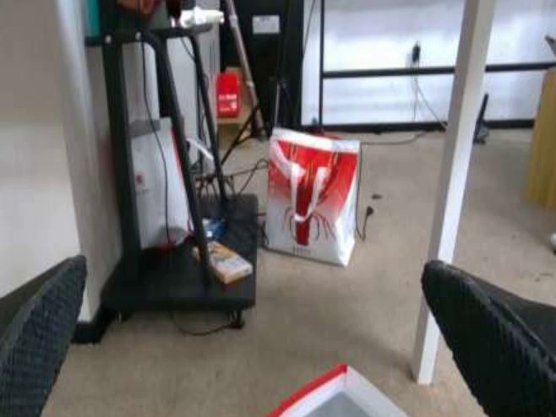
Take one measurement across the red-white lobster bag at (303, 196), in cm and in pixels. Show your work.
True span ≈ 27.2 cm
Edges: (268, 194), (355, 199)
Apparent span = √((355 − 268)² + (199 − 194)²) = 87 px
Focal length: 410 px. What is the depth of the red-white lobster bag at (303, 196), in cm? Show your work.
Depth = focal length × true span / apparent span = 410 × 27.2 / 87 = 128.2 cm
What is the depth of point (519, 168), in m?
2.045
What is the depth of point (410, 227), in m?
1.540
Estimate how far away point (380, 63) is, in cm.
268.3
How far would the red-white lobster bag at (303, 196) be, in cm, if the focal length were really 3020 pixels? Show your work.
Depth = focal length × true span / apparent span = 3020 × 27.2 / 87 = 944.2 cm
